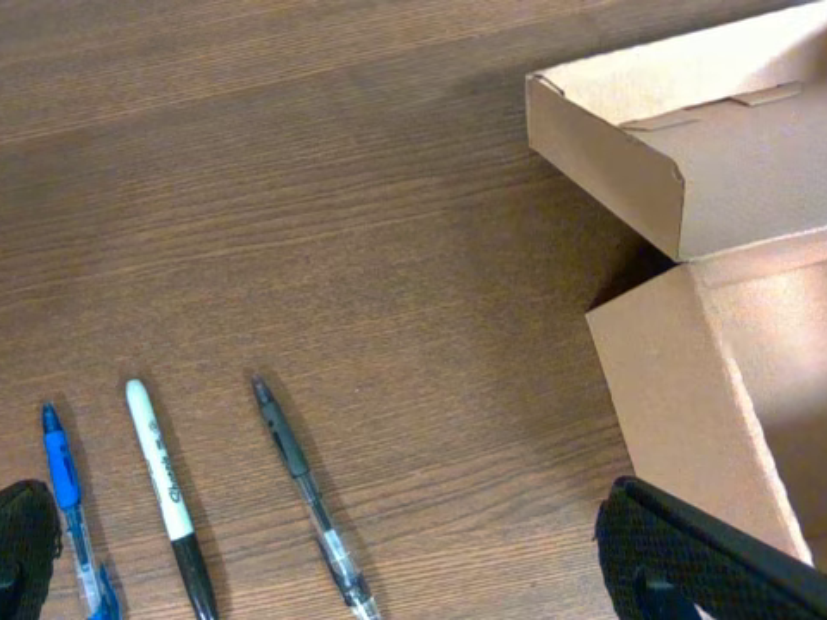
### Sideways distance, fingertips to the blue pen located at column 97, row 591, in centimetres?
Left by 12.3 centimetres.

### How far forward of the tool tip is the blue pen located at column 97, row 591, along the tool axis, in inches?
4.8 inches.

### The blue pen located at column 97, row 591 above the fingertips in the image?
No.

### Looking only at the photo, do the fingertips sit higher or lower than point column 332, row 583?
Higher.

